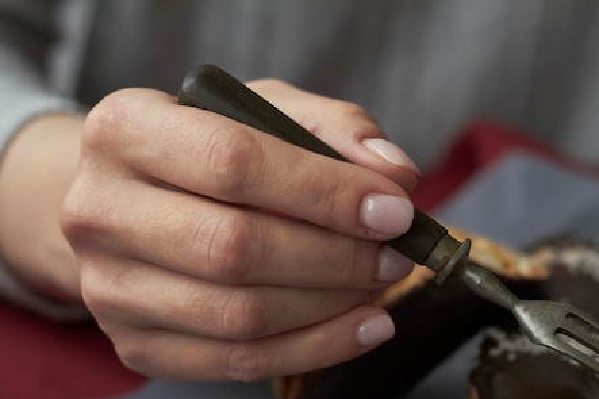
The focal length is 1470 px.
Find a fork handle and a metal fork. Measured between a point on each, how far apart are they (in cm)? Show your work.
Fork handle: at (288, 130), depth ≈ 37.5 cm
Metal fork: at (454, 256), depth ≈ 38.1 cm
Gap across the image ≈ 5.3 cm
Depth gap = 38.1 - 37.5 = 0.6 cm
Total distance = √(gap across the image² + depth gap²) = √(5.3² + 0.6²) = 5.3 cm
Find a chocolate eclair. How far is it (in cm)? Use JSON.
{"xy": [413, 340], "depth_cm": 44.4}
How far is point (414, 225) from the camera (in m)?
0.381
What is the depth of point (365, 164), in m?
0.382
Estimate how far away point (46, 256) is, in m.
0.466
